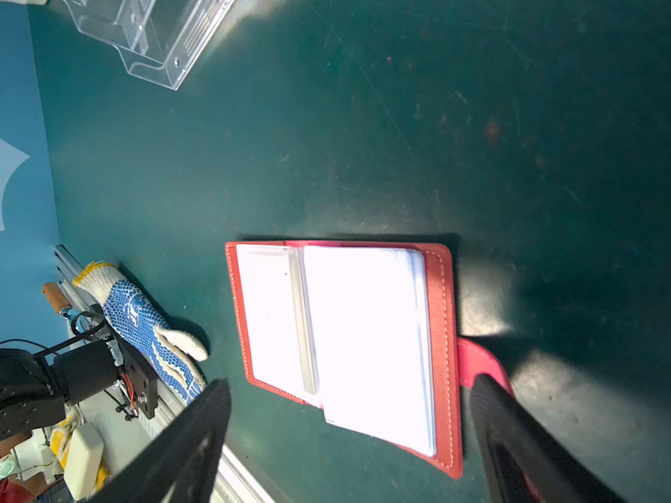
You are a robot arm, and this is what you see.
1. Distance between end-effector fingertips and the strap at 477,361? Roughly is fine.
6 cm
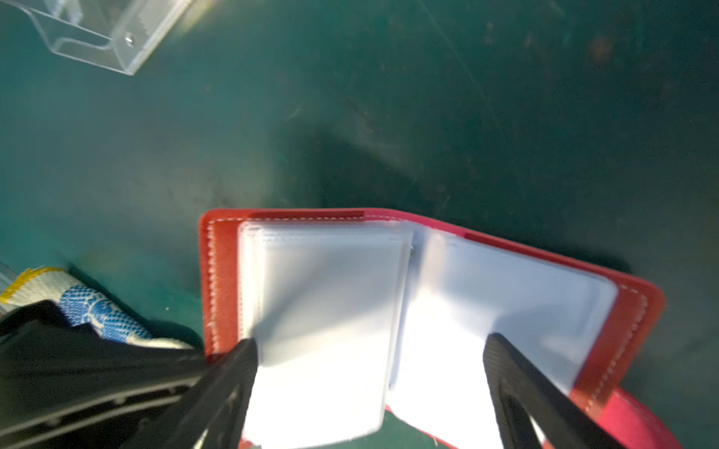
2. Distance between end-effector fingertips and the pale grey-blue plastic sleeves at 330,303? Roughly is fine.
3 cm
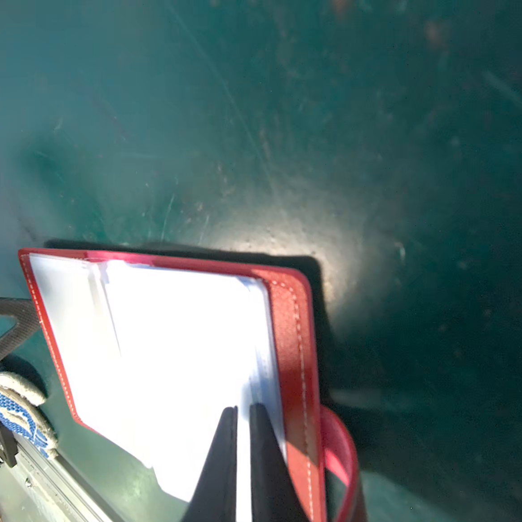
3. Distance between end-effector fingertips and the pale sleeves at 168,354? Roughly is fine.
4 cm
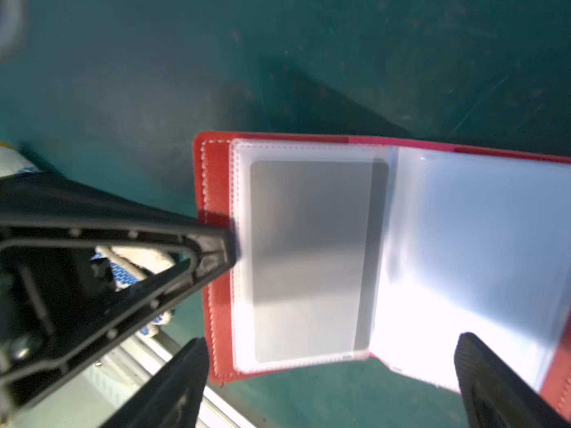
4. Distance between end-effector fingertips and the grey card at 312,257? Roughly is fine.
4 cm
